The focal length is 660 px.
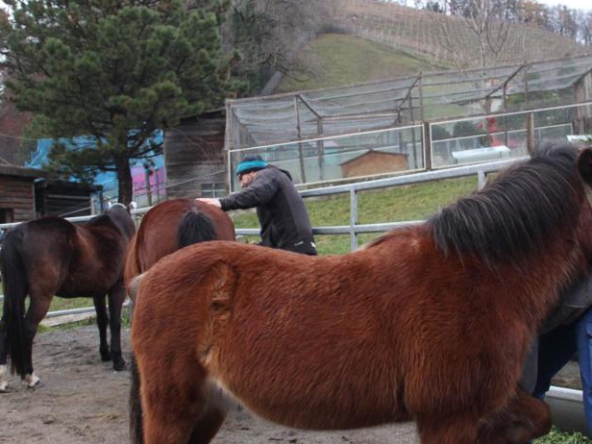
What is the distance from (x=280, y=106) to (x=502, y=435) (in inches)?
613

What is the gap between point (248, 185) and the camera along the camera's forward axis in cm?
497

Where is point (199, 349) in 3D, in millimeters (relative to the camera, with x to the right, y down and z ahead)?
(-394, 525, 2773)

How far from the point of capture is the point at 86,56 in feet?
71.3

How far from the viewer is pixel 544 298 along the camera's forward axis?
99.7 inches

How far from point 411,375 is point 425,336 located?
0.16m

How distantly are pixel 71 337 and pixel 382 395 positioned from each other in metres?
7.84

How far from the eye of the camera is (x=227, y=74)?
2573 cm

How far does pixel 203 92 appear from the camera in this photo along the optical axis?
2469 cm

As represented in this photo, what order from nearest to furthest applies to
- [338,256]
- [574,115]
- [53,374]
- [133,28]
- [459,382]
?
[459,382] → [338,256] → [53,374] → [574,115] → [133,28]

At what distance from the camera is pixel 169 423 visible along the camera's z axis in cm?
286

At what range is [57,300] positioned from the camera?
13.5m

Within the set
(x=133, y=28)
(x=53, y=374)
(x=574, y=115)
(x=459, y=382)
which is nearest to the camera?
(x=459, y=382)

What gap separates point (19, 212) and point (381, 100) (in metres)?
13.9

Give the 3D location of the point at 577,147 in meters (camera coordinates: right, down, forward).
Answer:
(1.19, -0.32, 2.69)

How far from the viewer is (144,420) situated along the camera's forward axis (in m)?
3.04

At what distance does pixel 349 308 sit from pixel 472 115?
13.2 meters

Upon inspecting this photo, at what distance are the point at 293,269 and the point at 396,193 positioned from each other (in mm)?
11738

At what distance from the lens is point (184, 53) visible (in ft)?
76.8

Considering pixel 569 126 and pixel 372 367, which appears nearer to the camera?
pixel 372 367

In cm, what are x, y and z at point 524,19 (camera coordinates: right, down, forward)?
(855, -758, 2383)

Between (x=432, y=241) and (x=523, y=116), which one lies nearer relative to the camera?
(x=432, y=241)

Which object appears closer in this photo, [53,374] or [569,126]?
[53,374]
